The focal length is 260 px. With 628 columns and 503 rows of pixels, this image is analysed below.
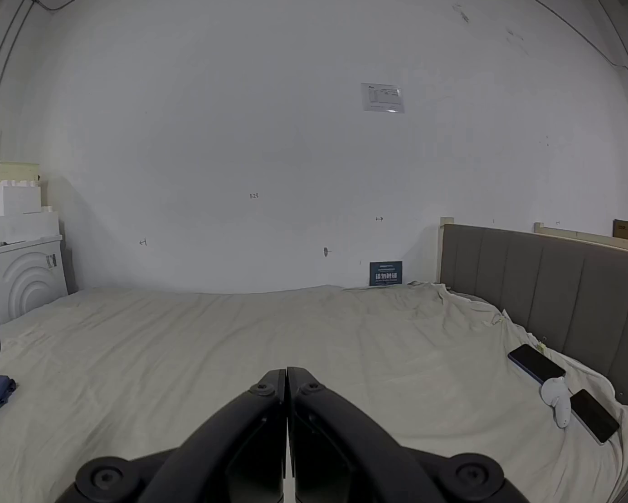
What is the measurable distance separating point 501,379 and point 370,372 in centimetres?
31.4

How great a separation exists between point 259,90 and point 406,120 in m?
0.77

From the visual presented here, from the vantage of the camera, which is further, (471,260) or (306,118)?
(306,118)

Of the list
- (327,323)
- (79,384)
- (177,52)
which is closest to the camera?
(79,384)

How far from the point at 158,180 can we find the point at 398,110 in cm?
130.6

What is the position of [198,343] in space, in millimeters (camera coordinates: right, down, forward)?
(-325, 262, 649)

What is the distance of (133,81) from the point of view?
105.0cm

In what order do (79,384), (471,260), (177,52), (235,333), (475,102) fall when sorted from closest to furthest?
(79,384)
(235,333)
(471,260)
(177,52)
(475,102)

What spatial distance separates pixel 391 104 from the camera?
1.17 m

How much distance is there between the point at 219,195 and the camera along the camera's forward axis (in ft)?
3.90

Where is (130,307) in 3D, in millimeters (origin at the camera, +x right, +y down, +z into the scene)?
(-786, 237, 904)

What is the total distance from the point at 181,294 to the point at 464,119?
177.9 cm

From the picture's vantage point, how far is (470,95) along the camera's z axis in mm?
1175

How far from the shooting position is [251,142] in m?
1.16

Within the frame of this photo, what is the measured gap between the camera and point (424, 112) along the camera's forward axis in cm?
118.1

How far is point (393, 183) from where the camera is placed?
1.23 m

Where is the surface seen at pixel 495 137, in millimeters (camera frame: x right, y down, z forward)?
(1106, -686, 1216)

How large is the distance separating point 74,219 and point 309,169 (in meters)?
1.49

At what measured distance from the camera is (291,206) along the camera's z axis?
1215mm

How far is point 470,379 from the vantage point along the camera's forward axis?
0.46 m

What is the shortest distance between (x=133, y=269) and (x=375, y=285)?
1327mm

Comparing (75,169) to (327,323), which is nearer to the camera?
(327,323)

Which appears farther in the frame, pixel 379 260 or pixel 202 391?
pixel 379 260
